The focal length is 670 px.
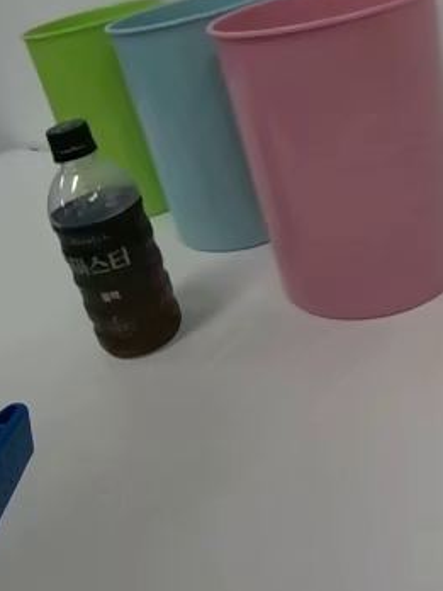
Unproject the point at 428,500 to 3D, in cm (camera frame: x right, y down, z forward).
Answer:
(10.9, 10.7, 35.4)

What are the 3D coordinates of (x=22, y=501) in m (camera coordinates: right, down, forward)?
(-0.121, 0.126, 0.435)

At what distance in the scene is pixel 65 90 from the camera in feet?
2.311

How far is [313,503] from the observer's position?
0.373m

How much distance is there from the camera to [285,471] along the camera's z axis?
39.9cm

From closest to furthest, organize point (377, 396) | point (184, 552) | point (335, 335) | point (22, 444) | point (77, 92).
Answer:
point (22, 444)
point (184, 552)
point (377, 396)
point (335, 335)
point (77, 92)

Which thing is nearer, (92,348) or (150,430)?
(150,430)

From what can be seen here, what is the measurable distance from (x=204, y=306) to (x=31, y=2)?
61.0cm

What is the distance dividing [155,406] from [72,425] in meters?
0.061

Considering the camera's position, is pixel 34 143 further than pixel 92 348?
Yes

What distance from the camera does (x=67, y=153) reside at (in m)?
0.465

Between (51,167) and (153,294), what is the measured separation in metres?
0.604

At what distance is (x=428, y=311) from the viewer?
0.489 metres

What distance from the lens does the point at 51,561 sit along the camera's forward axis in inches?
15.36

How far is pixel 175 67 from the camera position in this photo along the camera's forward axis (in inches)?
21.93

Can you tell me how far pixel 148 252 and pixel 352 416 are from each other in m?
0.193

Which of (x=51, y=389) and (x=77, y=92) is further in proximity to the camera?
(x=77, y=92)

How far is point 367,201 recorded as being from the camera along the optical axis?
451 millimetres

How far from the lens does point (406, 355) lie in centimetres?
45.5

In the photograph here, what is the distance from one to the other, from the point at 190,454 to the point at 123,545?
69mm

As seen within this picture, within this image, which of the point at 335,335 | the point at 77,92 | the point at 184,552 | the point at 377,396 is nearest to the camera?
the point at 184,552

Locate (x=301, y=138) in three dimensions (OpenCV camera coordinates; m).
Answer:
(0.053, -0.105, 0.436)

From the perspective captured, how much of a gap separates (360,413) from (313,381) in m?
0.047
